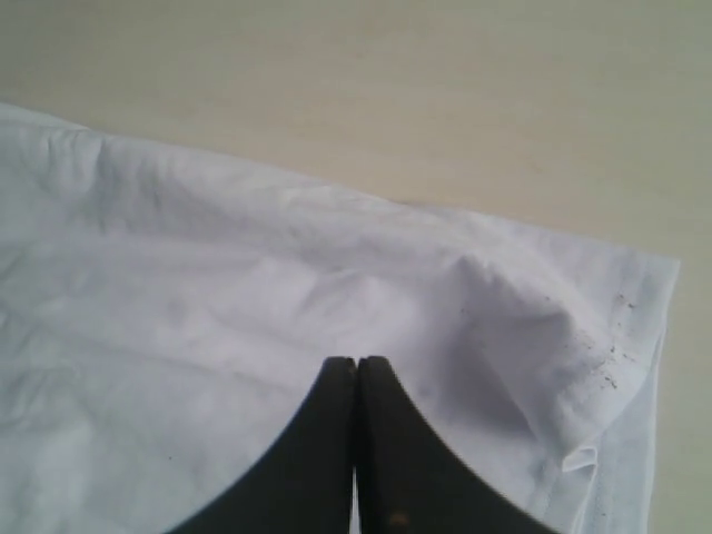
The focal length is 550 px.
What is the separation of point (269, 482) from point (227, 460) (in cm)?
22.6

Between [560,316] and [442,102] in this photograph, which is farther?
[442,102]

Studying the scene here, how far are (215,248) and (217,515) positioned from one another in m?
0.26

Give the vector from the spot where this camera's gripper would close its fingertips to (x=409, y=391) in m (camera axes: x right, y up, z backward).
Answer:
(0.028, -0.041, -0.153)

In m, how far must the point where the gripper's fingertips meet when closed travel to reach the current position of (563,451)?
0.11

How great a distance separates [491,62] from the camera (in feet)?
1.03

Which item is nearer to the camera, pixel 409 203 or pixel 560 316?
pixel 560 316

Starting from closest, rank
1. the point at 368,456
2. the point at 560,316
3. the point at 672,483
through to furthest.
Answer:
the point at 368,456, the point at 560,316, the point at 672,483

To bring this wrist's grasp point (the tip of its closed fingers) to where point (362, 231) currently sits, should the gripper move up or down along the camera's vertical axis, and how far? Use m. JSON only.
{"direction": "up", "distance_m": 0.039}

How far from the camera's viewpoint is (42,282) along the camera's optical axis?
32.0cm

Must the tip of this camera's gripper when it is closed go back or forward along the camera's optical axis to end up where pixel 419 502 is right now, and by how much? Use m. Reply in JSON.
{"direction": "back", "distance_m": 0.053}

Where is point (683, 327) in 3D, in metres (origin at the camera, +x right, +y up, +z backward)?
(0.156, -0.039, -0.262)

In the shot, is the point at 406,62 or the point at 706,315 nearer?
the point at 706,315

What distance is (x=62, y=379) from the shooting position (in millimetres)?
302

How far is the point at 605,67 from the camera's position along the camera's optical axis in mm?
304

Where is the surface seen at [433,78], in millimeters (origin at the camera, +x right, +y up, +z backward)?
(46, 96, -318)

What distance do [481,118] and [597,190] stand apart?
7.3cm

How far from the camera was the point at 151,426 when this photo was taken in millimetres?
288

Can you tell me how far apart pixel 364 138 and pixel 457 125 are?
53 mm

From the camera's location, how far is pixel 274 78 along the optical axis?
1.098 ft

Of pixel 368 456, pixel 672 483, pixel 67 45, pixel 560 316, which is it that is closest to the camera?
pixel 368 456

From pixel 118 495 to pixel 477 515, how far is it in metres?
0.27

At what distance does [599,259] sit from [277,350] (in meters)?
0.17

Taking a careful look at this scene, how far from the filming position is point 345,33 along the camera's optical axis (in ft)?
1.10

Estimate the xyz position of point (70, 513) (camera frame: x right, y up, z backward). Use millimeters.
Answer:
(-144, -137, -282)

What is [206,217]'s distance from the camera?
0.32m

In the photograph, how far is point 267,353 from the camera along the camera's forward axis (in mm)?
289
